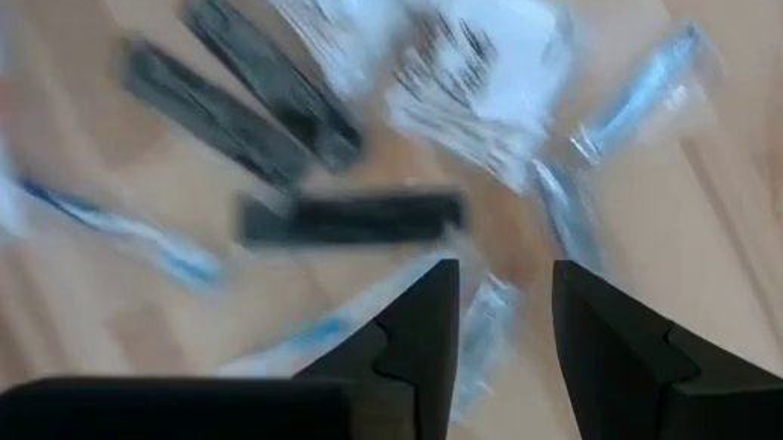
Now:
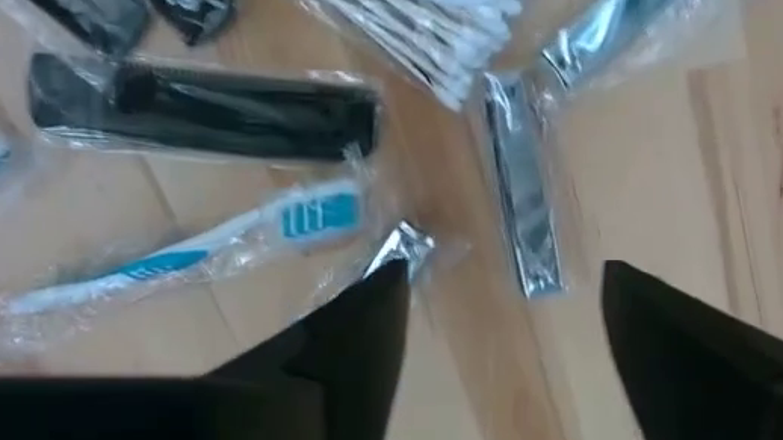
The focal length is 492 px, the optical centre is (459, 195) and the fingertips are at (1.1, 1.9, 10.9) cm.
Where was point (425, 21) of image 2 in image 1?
[489, 133]
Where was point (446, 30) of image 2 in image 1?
[504, 136]
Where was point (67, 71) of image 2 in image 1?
[265, 211]
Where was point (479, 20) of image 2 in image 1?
[525, 126]
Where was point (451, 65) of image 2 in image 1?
[510, 159]
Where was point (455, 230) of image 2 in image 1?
[530, 277]
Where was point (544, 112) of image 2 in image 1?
[582, 183]
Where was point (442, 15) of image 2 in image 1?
[499, 128]
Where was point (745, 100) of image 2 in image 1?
[729, 153]
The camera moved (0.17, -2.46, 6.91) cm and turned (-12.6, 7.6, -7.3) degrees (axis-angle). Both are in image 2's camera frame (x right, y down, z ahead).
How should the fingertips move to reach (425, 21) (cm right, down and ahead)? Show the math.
Same point in image 1: (489, 133)
Lens distortion: small, but the point shifts too little to triangulate reliably
Depth by eye: about 15.7 cm
Right of the camera = (x - centre x) * depth / focal length = (425 - 459) * 15.7 / 492 = -1.1 cm
Down from the camera = (y - centre y) * depth / focal length = (21 - 195) * 15.7 / 492 = -5.6 cm
Offset = (right, down, depth) - fingertips = (-1.1, -5.6, 15.7) - (1.1, 1.9, 10.9) = (-2.2, -7.5, 4.8) cm
Between the fingers? no
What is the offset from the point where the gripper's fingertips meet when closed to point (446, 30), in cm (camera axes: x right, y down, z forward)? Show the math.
Same point in image 1: (504, 136)
Lens distortion: small
Without the rotation = (504, 136) rotated by (12.6, -7.6, 7.3) degrees = (454, 24)
Shift in x = 454 - 446 = 8 px, too small to triangulate
Depth by eye: about 15.7 cm
Right of the camera = (x - centre x) * depth / focal length = (446 - 459) * 15.7 / 492 = -0.4 cm
Down from the camera = (y - centre y) * depth / focal length = (30 - 195) * 15.7 / 492 = -5.3 cm
Offset = (right, down, depth) - fingertips = (-0.4, -5.3, 15.7) - (1.1, 1.9, 10.9) = (-1.5, -7.2, 4.8) cm
Between the fingers? no
